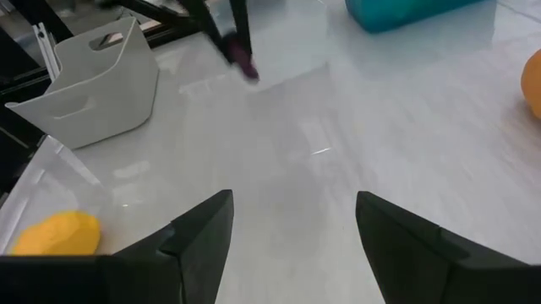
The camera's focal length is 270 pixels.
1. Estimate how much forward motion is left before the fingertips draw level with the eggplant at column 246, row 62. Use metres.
0.123 m
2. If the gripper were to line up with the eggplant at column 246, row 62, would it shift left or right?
left
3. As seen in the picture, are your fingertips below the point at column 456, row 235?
no
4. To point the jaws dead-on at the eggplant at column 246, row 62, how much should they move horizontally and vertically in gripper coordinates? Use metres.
left by 0.030 m, then up by 0.047 m
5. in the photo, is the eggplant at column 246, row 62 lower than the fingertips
no
